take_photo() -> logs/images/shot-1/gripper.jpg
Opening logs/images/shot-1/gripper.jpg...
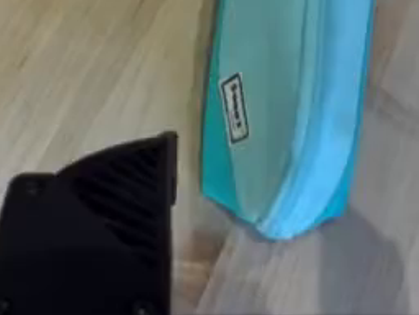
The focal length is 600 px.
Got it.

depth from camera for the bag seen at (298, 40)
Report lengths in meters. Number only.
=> 0.255
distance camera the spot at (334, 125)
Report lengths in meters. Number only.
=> 0.245
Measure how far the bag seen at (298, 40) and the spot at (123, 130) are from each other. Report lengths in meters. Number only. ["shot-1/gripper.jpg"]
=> 0.113
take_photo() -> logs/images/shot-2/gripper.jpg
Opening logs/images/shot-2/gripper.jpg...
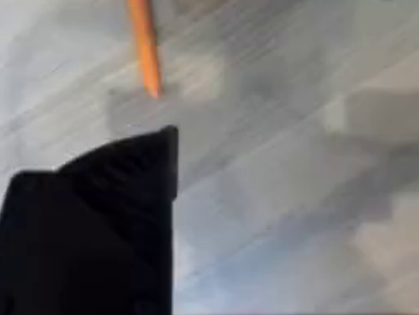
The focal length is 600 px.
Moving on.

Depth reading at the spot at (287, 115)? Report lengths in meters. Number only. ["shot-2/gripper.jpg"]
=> 0.358
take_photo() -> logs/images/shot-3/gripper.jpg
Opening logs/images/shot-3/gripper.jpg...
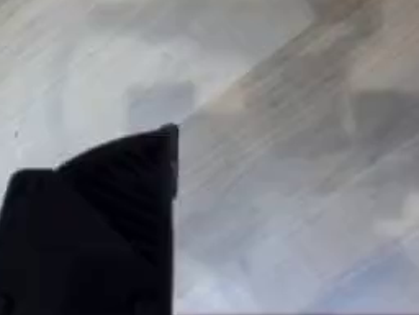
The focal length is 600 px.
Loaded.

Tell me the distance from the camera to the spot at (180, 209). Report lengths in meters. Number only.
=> 0.384
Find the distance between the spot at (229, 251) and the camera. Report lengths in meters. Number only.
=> 0.386
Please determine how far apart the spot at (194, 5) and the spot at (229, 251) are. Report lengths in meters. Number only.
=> 0.157
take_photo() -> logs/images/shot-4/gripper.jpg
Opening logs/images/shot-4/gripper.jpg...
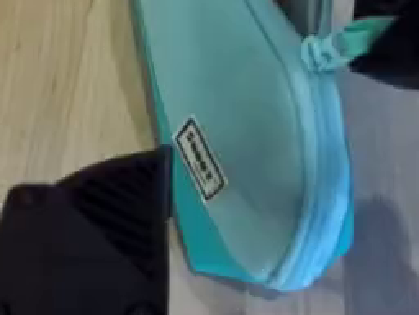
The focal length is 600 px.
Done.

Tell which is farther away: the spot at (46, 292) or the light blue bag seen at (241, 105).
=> light blue bag seen at (241, 105)
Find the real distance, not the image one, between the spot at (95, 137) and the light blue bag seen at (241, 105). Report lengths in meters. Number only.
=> 0.097
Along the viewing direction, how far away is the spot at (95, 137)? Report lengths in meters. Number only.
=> 0.295
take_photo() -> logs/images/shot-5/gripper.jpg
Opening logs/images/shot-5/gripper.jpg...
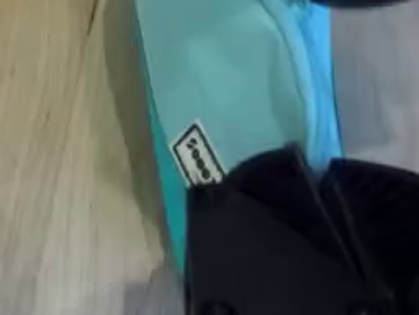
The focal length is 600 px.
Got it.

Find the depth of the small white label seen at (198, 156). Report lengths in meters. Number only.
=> 0.232
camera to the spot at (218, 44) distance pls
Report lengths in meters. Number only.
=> 0.223
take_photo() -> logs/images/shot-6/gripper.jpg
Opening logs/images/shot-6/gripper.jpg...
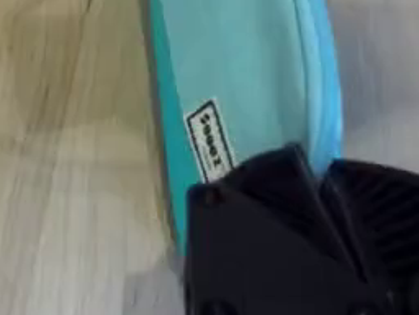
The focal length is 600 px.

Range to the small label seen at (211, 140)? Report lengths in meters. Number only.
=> 0.222
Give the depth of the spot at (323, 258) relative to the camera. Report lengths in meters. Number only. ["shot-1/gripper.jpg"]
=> 0.316
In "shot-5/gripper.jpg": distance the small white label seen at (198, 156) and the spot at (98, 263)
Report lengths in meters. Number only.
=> 0.071
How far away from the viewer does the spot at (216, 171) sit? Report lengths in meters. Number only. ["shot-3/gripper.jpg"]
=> 0.380
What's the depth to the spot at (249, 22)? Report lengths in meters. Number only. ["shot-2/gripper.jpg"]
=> 0.349
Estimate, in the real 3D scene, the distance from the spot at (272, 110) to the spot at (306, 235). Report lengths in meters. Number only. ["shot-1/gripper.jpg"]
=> 0.084
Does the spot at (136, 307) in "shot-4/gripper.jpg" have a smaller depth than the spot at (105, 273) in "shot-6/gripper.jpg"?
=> yep
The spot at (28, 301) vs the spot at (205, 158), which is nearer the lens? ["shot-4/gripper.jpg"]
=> spot at (28, 301)
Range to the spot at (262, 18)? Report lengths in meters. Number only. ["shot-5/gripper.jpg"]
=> 0.211
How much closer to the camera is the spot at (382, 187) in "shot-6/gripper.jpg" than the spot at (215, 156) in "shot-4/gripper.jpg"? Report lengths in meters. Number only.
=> 0.082
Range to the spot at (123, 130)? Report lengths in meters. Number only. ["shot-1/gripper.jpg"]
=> 0.321
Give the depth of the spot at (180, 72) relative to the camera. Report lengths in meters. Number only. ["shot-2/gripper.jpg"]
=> 0.352
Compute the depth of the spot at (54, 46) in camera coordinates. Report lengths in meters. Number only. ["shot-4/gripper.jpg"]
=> 0.311
